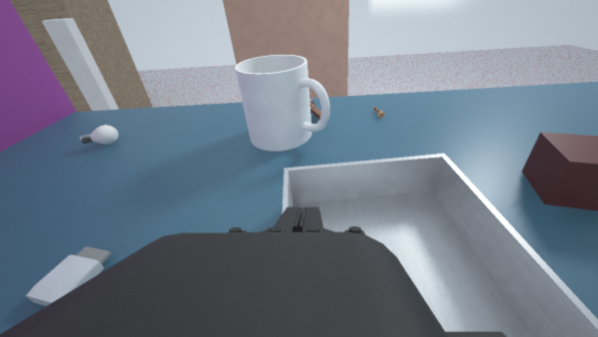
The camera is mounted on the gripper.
After a 35 centimetres push forward along its pointing axis, is the end effector still shy of the bolt at [314, 110]?
no
After a 20 centimetres push forward along its pointing axis, is the end effector still shy of the block?
no
After a 40 centimetres push forward along its pointing axis, is the end effector still shy of the bulb?
no
After a 7.9 centimetres push forward along its pointing axis, is the end effector still shy of the mug?
yes
After a 1.6 centimetres push forward along its pointing axis, is the end effector still shy of the plug?
yes
After a 3 centimetres push forward along its pointing axis, is the end effector still shy of the tray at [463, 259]?
yes
